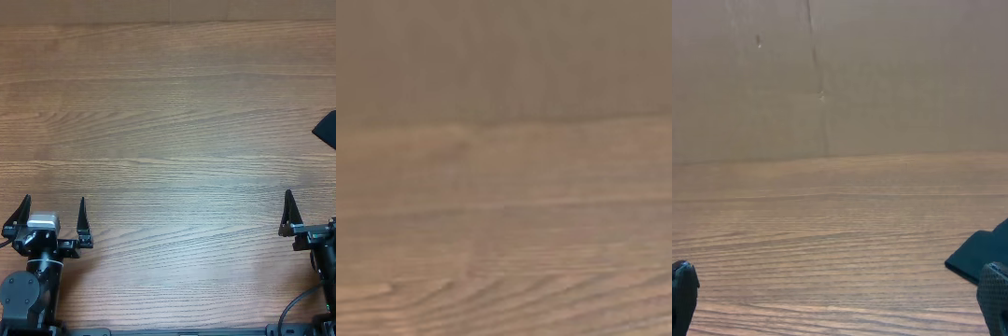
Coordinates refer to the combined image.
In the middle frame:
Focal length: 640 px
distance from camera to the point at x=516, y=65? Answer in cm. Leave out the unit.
59.1
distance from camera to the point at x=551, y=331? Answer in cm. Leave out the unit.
34.9
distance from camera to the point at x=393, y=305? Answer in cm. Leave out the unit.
38.1
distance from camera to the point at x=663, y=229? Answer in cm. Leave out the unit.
43.2
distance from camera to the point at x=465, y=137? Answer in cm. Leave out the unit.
59.1
